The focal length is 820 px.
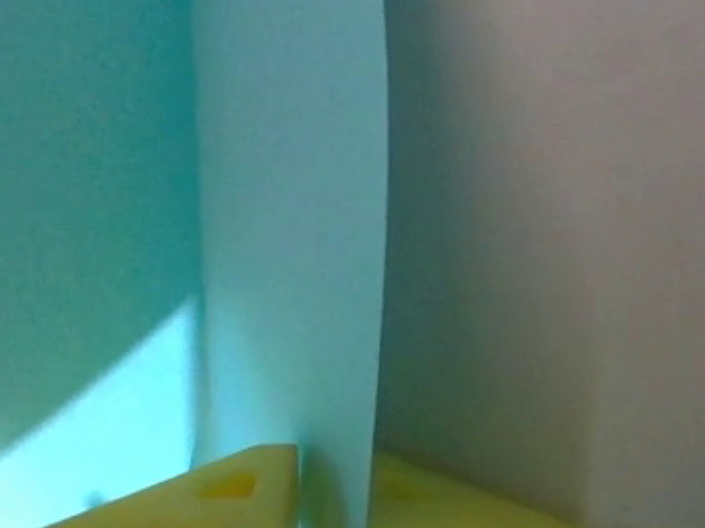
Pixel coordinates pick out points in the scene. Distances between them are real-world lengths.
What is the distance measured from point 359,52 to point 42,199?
5.2 cm

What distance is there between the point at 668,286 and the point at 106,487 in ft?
0.290

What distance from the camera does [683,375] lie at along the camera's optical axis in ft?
0.219

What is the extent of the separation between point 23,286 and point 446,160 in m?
0.063

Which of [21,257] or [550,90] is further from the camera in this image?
[21,257]

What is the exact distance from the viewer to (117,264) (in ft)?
0.349

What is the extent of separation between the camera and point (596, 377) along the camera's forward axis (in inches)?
2.83

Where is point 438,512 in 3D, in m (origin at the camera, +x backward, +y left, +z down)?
(-0.077, -0.008, 0.022)

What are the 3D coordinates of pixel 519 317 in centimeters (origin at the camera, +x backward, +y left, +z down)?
(-7.5, -1.5, 0.5)

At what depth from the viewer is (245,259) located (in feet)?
0.315

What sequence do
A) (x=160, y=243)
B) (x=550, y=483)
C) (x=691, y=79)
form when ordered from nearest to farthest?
(x=691, y=79) → (x=550, y=483) → (x=160, y=243)

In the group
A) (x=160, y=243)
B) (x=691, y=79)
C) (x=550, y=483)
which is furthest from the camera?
(x=160, y=243)

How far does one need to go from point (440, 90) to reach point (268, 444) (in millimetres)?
43

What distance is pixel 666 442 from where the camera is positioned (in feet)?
0.229

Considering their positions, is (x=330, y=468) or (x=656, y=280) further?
(x=330, y=468)

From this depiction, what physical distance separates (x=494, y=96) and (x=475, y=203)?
0.40 inches

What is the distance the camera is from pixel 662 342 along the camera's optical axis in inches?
2.63

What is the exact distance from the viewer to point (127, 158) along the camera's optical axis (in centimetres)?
10.0

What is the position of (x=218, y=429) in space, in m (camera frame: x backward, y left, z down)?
(-0.113, 0.018, 0.023)

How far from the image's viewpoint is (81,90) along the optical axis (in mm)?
97

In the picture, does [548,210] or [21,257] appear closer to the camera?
[548,210]

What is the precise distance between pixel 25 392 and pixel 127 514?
4.6cm

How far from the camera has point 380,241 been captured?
7.8 cm
